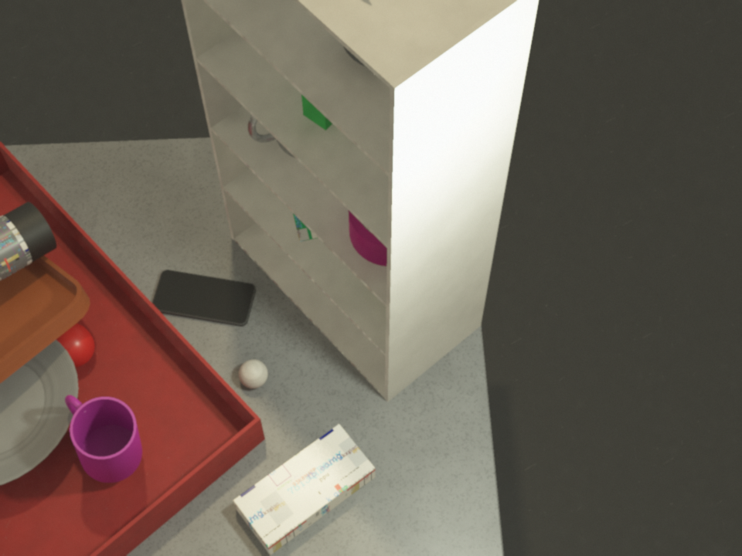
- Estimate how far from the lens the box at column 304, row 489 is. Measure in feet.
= 5.1
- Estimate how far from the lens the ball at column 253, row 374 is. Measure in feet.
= 5.4
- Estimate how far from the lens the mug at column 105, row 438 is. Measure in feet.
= 5.2
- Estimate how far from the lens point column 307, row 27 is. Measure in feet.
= 4.1
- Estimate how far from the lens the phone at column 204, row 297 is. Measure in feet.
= 5.7
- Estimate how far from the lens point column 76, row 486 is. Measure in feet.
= 5.2
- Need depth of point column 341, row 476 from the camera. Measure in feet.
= 5.1
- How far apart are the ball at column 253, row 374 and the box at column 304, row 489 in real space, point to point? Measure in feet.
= 0.6
